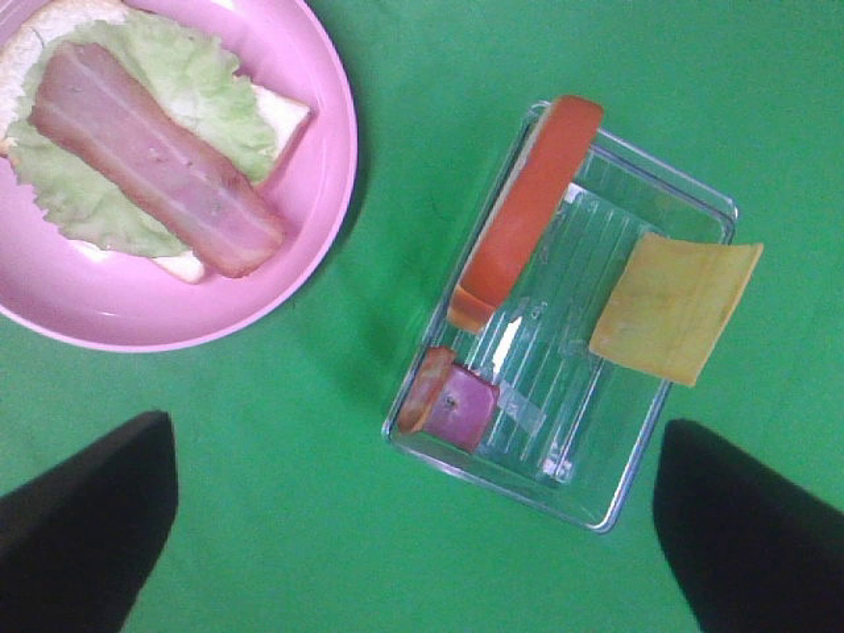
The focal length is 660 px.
1. Is the target, the bacon at (92, 108), left or right of where the fingers are?
left
2. sideways + vertical offset from gripper axis to the lettuce
I need it in millimetres.
left: 113 and up: 60
3. So is the plate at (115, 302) left of the fingers, or right of them?
left
4. Identify whether the end effector should move up or down in the wrist image to point at the bacon at (92, 108).
up
5. What forward advance puts the fingertips level with the lettuce, in millimetres? Digits only.
247
